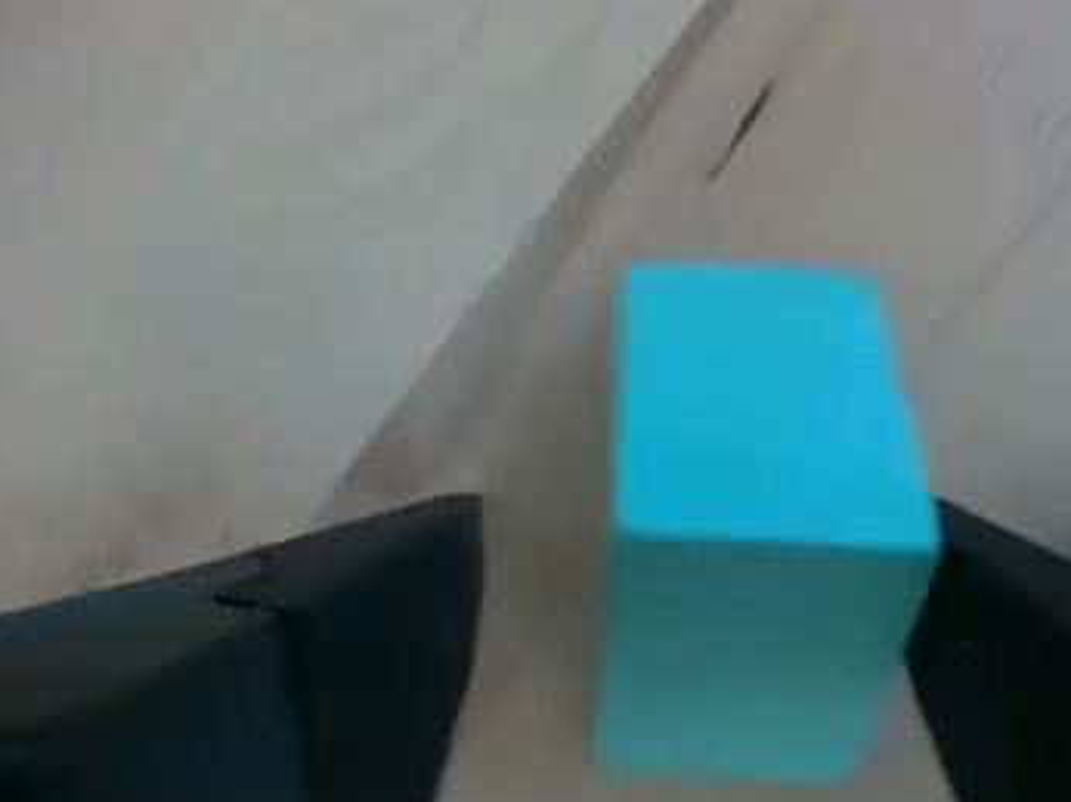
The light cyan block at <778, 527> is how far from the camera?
Roughly 85 mm.

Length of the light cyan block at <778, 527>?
Roughly 54 mm.

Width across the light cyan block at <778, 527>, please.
Roughly 29 mm.

